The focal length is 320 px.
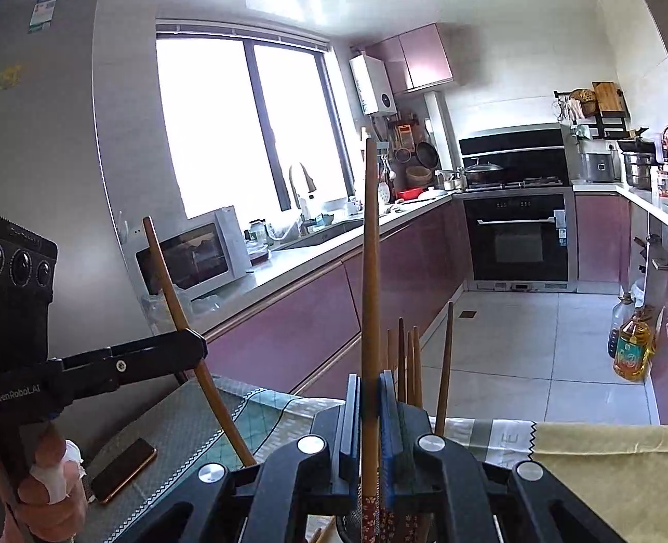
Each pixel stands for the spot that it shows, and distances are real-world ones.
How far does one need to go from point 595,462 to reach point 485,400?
1.199m

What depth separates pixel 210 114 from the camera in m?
1.504

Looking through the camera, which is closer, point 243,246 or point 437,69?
point 243,246

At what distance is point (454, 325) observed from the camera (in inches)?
77.68

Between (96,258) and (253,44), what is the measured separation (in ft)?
6.208

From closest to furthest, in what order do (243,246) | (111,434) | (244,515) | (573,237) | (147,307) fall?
1. (244,515)
2. (111,434)
3. (147,307)
4. (243,246)
5. (573,237)

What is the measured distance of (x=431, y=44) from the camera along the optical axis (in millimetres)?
2062

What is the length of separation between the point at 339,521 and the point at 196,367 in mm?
150

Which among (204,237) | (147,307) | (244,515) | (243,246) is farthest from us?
(243,246)

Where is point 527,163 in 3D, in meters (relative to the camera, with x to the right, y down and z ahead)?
(1.475, -0.893, 2.066)

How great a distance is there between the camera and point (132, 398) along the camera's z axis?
524 mm

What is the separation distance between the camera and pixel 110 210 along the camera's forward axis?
52.9 cm

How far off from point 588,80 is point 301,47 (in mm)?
2247

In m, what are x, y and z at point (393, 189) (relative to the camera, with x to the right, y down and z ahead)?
(0.464, -0.665, 2.476)

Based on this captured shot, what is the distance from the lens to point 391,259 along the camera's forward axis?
1.544 metres

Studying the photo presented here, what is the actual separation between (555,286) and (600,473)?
2200 mm

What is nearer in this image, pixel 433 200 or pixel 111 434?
pixel 111 434

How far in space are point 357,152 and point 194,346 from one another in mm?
2423

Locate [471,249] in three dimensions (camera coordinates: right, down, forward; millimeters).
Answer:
(1037, -182, 2261)

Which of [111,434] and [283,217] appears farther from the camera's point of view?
[283,217]

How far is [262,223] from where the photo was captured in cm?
163.8

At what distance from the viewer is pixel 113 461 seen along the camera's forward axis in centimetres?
38.7

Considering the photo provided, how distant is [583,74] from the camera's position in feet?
5.218
